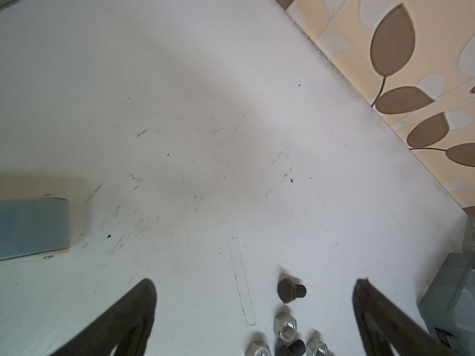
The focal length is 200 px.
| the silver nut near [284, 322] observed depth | 22 centimetres |
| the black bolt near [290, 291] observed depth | 23 centimetres |
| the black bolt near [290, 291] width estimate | 3 centimetres |
